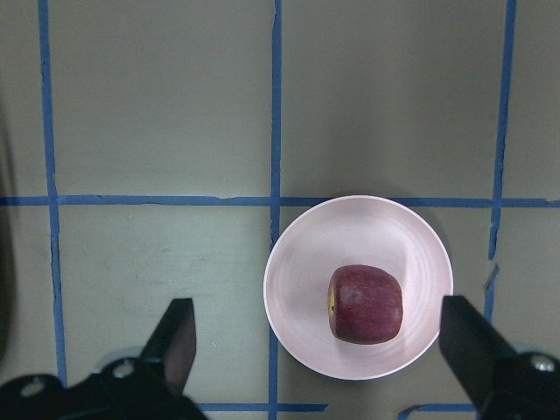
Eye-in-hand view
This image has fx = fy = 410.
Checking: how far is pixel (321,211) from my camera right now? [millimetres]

It's about 424mm away.

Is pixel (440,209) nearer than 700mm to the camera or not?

yep

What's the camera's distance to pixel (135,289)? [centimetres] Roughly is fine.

46cm, roughly.

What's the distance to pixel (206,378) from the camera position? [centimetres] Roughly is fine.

47cm from the camera.

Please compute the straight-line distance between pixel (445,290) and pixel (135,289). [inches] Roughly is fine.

About 13in, straight-line.

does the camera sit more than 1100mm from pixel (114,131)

nope

